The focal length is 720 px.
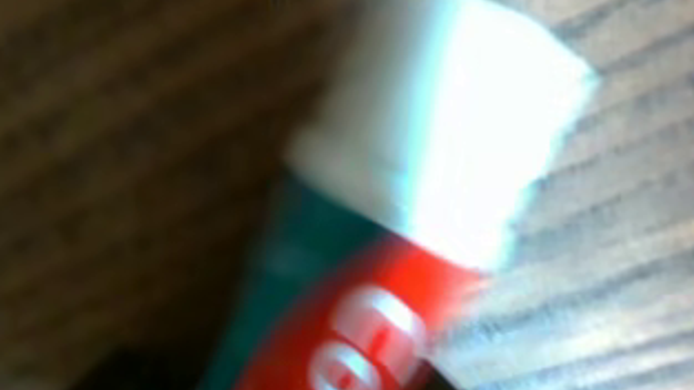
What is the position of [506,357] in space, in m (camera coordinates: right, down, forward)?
(0.022, 0.023, 0.107)

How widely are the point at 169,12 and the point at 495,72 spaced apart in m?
0.038

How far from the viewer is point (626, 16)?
0.299 ft

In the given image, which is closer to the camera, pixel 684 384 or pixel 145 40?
pixel 145 40

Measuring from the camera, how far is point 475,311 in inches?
4.09

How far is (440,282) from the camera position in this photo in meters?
0.077

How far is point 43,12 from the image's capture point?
0.080 meters

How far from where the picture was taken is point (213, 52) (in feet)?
0.278

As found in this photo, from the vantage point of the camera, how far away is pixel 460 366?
10.7cm

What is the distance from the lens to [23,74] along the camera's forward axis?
8.2 centimetres

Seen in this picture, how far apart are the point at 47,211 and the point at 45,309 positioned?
1.4 cm

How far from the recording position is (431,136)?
78 mm

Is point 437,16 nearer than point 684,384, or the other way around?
point 437,16

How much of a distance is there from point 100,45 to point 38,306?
0.121 feet

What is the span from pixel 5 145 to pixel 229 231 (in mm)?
30

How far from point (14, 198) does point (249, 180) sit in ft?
0.099

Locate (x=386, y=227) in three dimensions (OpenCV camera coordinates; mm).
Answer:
(4, 3, 76)

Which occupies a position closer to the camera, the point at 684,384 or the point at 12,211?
the point at 12,211

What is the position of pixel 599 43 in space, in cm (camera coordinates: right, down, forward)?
(3.1, -1.9, 9.2)

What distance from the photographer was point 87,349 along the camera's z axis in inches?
3.84
